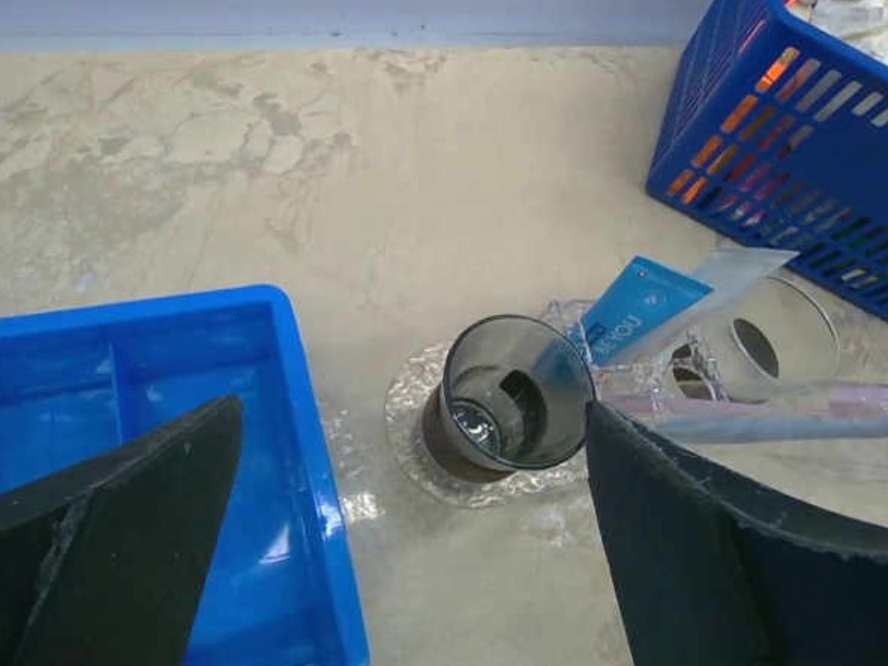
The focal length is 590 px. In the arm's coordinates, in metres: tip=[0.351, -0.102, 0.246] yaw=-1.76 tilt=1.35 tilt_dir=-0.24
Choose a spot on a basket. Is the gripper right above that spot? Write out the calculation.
Basket: pixel (785, 147)
Going straight down, the gripper lands at: (347, 517)
Error right in the image ~ 0.312 m
Error up in the image ~ 0.283 m
Image right, in the arm's axes = (cos(yaw), sin(yaw)) = (cos(-1.76), sin(-1.76)) = (-0.188, -0.982)
Image up, in the arm's axes = (-sin(yaw), cos(yaw)) = (0.982, -0.188)
Move = error right * image right + error up * image up = 0.312 * (-0.188, -0.982) + 0.283 * (0.982, -0.188) = (0.219, -0.360) m
Target = tip + move = (0.351, -0.102) + (0.219, -0.360) = (0.570, -0.462) m
Distance to move = sqrt(0.219**2 + (-0.360)**2) = 0.421 m
Lined up (within 0.02 m)? 0.421 >= 0.02, so no
